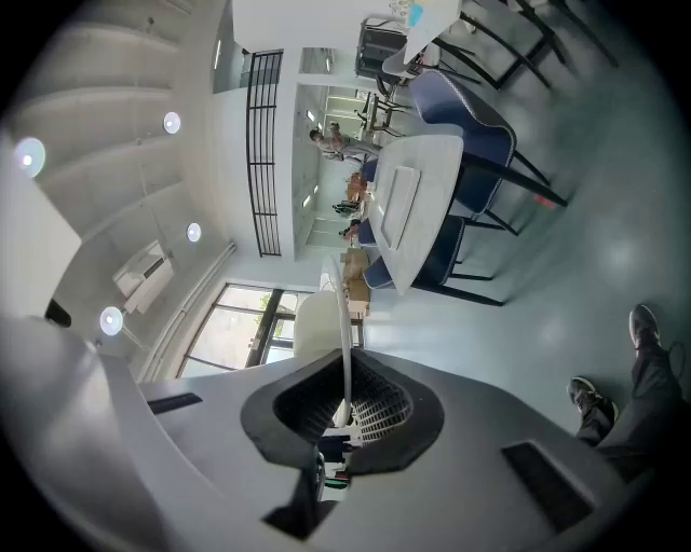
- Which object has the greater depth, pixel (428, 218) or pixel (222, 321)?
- pixel (222, 321)
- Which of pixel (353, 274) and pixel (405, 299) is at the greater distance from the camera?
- Pixel (353, 274) is more distant.
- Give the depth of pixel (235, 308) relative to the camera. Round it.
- Around 13 ft.
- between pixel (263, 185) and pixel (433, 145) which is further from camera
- Pixel (263, 185).
